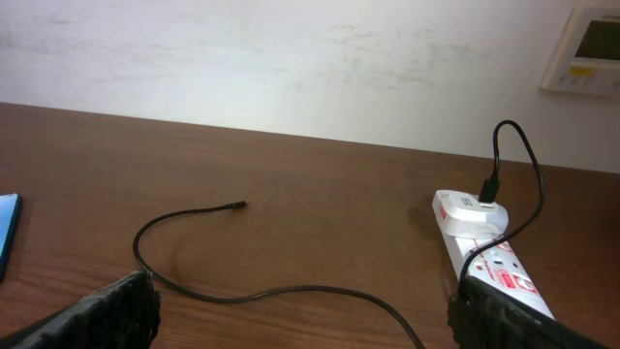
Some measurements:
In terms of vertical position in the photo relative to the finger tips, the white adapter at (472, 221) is further up.
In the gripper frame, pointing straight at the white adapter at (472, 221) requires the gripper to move down.
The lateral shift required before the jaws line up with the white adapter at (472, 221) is 18 centimeters to the right.
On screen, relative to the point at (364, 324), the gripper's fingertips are higher.
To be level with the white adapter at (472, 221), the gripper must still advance 21 centimeters.
